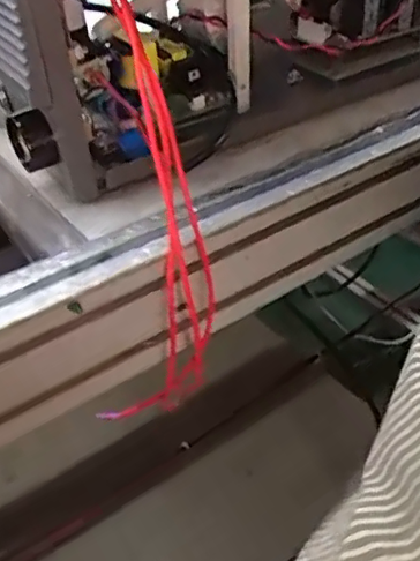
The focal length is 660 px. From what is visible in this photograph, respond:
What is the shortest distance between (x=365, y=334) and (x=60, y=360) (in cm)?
64.2

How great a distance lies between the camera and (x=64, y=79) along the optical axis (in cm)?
37.3

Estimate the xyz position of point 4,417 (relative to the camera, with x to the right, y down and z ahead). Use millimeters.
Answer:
(-112, 74, 362)

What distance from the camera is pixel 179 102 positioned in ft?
1.559

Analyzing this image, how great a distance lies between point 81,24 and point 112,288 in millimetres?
179

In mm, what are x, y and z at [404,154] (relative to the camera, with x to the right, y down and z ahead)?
(137, -90, 465)

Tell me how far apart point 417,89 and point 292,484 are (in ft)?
1.981

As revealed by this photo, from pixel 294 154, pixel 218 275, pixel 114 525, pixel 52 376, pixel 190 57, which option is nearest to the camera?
pixel 52 376

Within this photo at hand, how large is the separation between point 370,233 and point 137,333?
20.3 cm

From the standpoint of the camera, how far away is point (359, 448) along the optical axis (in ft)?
3.146

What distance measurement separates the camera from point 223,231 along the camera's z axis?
0.393 metres

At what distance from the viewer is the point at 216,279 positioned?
1.341 feet

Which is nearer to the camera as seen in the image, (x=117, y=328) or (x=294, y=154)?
(x=117, y=328)

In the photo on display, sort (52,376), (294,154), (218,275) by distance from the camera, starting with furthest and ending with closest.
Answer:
(294,154), (218,275), (52,376)

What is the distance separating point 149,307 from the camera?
38.4 cm

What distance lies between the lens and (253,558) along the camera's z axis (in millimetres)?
890

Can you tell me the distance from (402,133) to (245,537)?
2.060 ft

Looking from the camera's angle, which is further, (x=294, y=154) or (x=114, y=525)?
(x=114, y=525)

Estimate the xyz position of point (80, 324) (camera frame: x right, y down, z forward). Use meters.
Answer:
(-0.070, 0.024, 0.359)

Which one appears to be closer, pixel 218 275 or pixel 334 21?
pixel 218 275

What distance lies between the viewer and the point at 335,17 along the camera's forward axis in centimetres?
55.3

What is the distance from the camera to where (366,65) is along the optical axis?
1.843 feet

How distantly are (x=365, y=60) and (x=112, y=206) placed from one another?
285 mm
